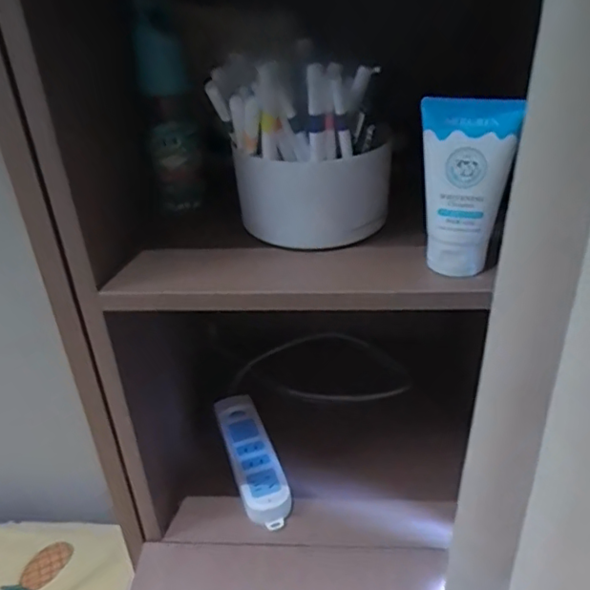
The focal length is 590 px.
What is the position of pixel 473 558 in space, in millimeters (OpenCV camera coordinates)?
(144, 213, 478)

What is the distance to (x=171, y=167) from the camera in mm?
598

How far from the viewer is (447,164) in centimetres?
45.3

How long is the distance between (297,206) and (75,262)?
19.7 centimetres

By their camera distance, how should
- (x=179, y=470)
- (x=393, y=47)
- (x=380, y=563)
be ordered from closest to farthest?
1. (x=393, y=47)
2. (x=380, y=563)
3. (x=179, y=470)

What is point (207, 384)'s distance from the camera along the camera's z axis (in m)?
0.799

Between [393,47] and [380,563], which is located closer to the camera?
[393,47]

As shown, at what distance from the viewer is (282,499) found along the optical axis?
0.664m

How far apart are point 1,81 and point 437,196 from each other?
0.396 m

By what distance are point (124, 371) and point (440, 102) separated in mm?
415

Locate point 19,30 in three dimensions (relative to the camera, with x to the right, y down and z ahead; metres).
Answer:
(-0.196, -0.189, 0.420)

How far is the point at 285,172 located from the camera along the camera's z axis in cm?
50.2

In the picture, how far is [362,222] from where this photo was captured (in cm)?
52.7

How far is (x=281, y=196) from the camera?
1.701 ft

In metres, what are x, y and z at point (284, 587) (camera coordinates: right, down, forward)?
(-0.011, 0.297, 0.599)

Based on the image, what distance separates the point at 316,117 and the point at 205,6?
0.201 metres

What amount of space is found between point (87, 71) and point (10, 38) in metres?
0.079

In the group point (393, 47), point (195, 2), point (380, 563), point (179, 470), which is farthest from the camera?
point (179, 470)

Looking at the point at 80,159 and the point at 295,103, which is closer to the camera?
the point at 295,103

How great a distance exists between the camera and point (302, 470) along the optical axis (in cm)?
73.2

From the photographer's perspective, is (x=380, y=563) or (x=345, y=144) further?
(x=380, y=563)

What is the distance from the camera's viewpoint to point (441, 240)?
474mm

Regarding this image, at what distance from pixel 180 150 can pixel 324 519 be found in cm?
43.3
